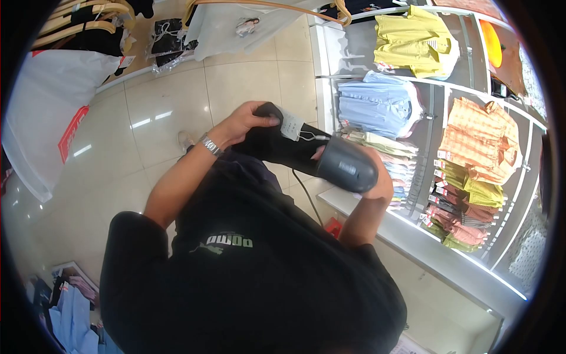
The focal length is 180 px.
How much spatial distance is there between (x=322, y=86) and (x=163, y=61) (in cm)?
122.3

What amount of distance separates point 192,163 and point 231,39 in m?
0.46

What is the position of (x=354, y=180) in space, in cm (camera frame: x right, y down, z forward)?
(10.7, 0.6, 23.5)

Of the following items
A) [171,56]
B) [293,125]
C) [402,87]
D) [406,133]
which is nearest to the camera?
[293,125]

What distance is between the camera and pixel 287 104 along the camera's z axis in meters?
1.36

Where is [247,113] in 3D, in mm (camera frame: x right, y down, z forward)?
(-57, -122, 336)

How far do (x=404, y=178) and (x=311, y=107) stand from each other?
38.16 inches

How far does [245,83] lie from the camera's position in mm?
1149

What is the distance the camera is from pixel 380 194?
275mm

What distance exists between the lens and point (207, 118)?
1.10 m

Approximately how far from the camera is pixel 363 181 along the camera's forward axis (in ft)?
0.78

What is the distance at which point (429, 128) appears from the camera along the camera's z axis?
837 millimetres

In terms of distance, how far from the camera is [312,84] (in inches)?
55.31

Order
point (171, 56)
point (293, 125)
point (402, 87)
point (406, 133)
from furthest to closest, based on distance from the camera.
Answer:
point (406, 133), point (402, 87), point (171, 56), point (293, 125)

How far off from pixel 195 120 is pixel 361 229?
3.645 ft

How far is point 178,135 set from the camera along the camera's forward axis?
1032 millimetres

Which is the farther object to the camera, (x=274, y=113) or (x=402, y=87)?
(x=402, y=87)

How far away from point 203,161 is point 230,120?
3.94 inches

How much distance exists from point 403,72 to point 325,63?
25.78 inches

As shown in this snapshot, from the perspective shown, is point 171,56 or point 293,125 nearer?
point 293,125

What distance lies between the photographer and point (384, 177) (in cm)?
26.6

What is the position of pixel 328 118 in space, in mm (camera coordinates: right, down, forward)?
(451, -506, 1497)

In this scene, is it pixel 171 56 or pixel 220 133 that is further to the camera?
pixel 171 56
